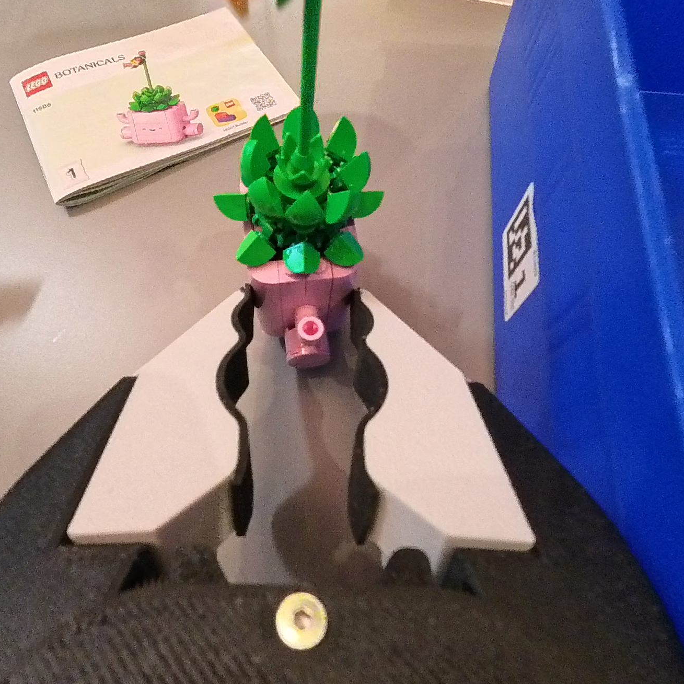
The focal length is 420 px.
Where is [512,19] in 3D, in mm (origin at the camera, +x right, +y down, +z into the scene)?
(74, -144, 192)

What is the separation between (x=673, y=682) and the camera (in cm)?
5.3

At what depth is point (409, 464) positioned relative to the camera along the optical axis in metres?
0.076

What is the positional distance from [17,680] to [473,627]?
5.1cm

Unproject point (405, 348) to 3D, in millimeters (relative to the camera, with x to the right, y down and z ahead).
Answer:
(14, 2, 105)

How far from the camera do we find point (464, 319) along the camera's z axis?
7.10 inches

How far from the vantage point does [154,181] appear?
20.0 cm

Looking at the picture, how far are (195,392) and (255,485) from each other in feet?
0.250

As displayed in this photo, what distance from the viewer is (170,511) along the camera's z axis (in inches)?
2.53

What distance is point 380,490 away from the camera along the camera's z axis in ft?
0.234

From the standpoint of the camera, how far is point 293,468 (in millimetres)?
154

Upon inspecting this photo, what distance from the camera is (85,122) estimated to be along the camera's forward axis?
204 mm

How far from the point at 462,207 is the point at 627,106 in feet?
0.380

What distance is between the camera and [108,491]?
6.6cm

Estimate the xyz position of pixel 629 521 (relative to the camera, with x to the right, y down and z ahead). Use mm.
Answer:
(46, 30, 75)
